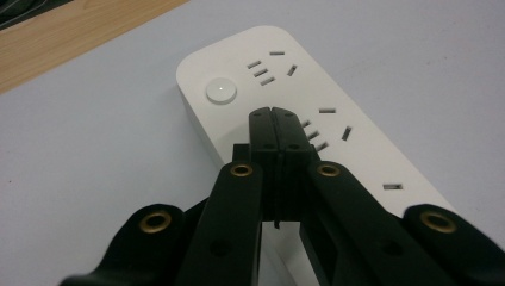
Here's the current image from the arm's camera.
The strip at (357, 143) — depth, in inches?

Its depth is about 4 in.

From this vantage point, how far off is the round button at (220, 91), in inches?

Close to 5 in.

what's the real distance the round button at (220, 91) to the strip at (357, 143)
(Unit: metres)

~0.07 m

